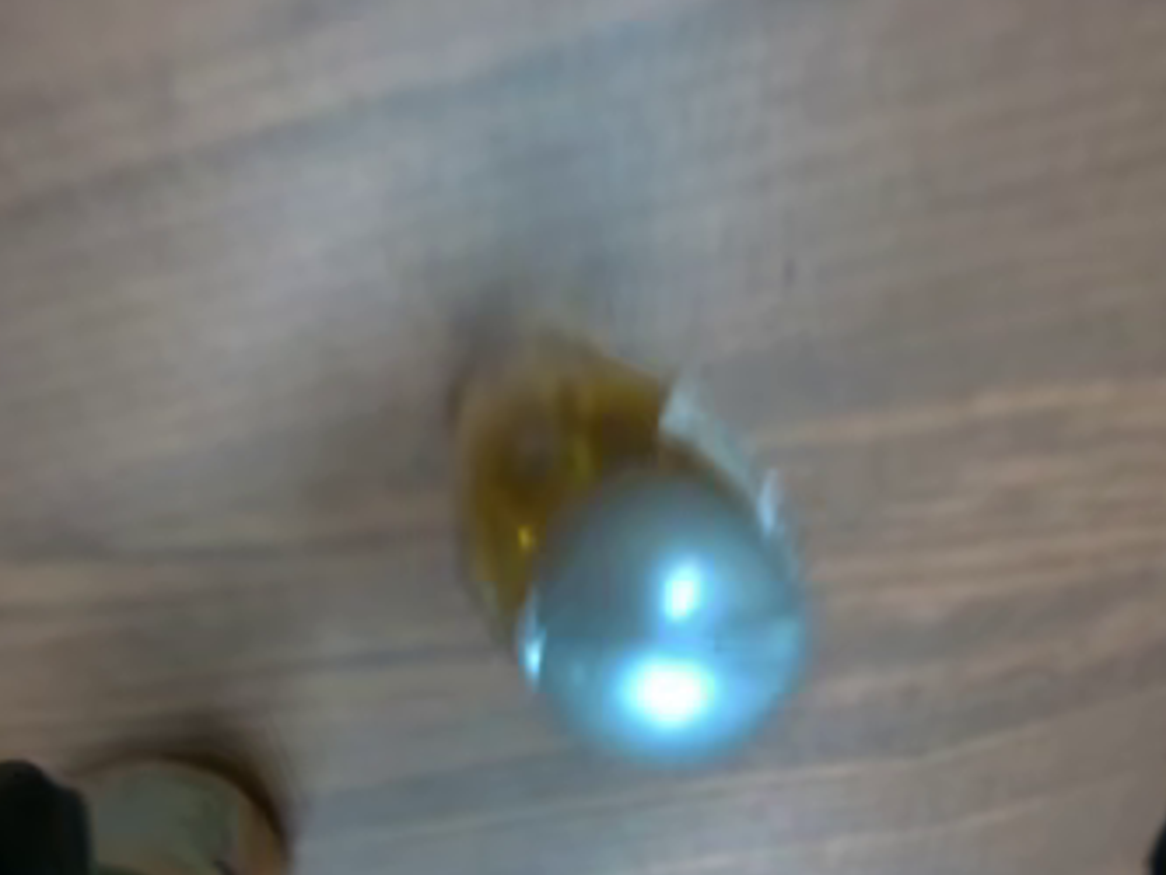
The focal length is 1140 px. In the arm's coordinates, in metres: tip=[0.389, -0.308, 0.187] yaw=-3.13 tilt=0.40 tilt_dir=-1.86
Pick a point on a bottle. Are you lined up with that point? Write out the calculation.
Bottle: at (639, 586)
Spot straight below the gripper: (564, 722)
Offset right in the image ~ 0.008 m
Offset up in the image ~ 0.015 m
Image right, in the arm's axes = (cos(yaw), sin(yaw)) = (cos(-3.13), sin(-3.13)) = (-1.000, -0.012)
Image up, in the arm's axes = (-sin(yaw), cos(yaw)) = (0.012, -1.000)
Move = offset right * image right + offset up * image up = 0.008 * (-1.000, -0.012) + 0.015 * (0.012, -1.000) = (-0.008, -0.015) m
New position = tip + move = (0.389, -0.308) + (-0.008, -0.015) = (0.381, -0.323) m
Distance to move = sqrt((-0.008)**2 + (-0.015)**2) = 0.017 m
Lined up (within 0.02 m)? 0.017 < 0.02, so yes
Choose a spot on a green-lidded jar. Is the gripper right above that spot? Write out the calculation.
Green-lidded jar: at (187, 841)
Spot straight below the gripper: (564, 722)
Offset right in the image ~ -0.070 m
Offset up in the image ~ -0.067 m
Image right, in the arm's axes = (cos(yaw), sin(yaw)) = (cos(-3.13), sin(-3.13)) = (-1.000, -0.012)
Image up, in the arm's axes = (-sin(yaw), cos(yaw)) = (0.012, -1.000)
Move = offset right * image right + offset up * image up = -0.070 * (-1.000, -0.012) + (-0.067) * (0.012, -1.000) = (0.069, 0.068) m
New position = tip + move = (0.389, -0.308) + (0.069, 0.068) = (0.458, -0.240) m
Distance to move = sqrt(0.069**2 + 0.068**2) = 0.097 m
Lined up (within 0.02 m)? 0.097 >= 0.02, so no
